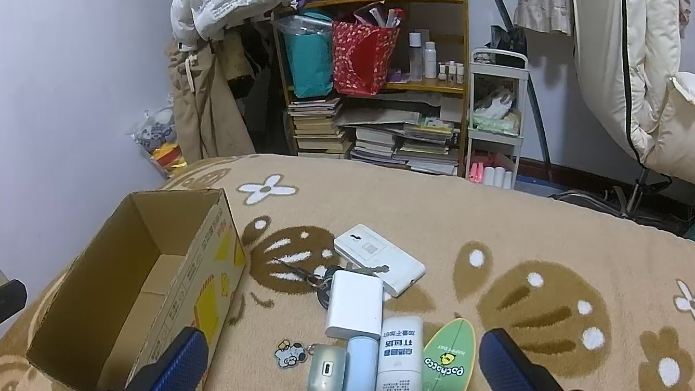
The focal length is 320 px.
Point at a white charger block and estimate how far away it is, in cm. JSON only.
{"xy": [354, 303], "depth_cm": 29.8}
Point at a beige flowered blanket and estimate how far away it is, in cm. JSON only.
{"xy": [570, 365], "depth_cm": 23.4}
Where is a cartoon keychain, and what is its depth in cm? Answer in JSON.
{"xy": [289, 354], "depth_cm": 29.0}
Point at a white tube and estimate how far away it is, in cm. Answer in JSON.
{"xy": [397, 387], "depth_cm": 24.2}
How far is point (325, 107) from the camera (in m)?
1.107
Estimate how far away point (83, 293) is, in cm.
25.3
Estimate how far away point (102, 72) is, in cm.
87.7
